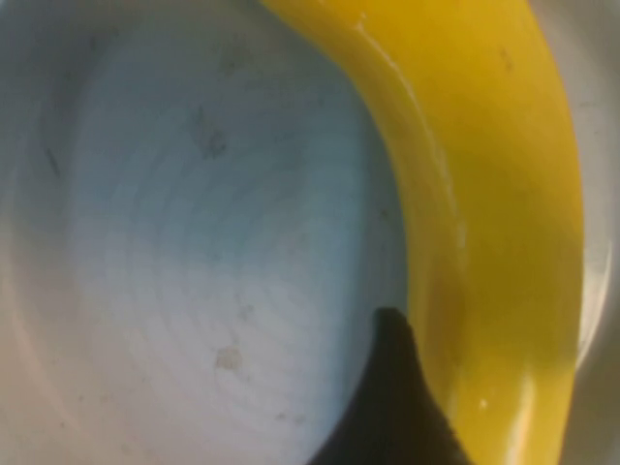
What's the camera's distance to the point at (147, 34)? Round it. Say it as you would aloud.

Fifteen centimetres

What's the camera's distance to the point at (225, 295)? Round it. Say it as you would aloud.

Seventeen centimetres

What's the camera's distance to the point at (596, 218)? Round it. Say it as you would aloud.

Sixteen centimetres

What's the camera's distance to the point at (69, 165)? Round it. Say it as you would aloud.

Sixteen centimetres

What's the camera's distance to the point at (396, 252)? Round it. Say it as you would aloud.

Seventeen centimetres

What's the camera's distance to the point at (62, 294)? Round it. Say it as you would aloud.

Seventeen centimetres

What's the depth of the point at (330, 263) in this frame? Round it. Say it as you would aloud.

Seventeen centimetres

